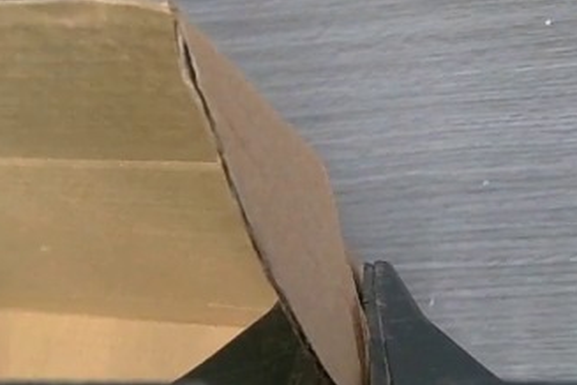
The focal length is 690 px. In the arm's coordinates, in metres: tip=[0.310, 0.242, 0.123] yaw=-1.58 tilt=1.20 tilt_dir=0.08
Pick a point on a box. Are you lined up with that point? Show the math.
Box: pixel (23, 150)
Where the gripper would land if it went straight down: (417, 335)
Offset right in the image ≈ -0.045 m
Offset up in the image ≈ 0.014 m
Image right, in the arm's axes = (cos(yaw), sin(yaw)) = (cos(-1.58), sin(-1.58)) = (-0.009, -1.000)
Image up, in the arm's axes = (-sin(yaw), cos(yaw)) = (1.000, -0.009)
Move = offset right × image right + offset up × image up = -0.045 × (-0.009, -1.000) + 0.014 × (1.000, -0.009) = (0.014, 0.045) m
New position = tip + move = (0.310, 0.242) + (0.014, 0.045) = (0.324, 0.287) m
Length of the move = √(0.014² + 0.045²) = 0.047 m
Lined up (within 0.02 m)? 0.047 ≥ 0.02, so no
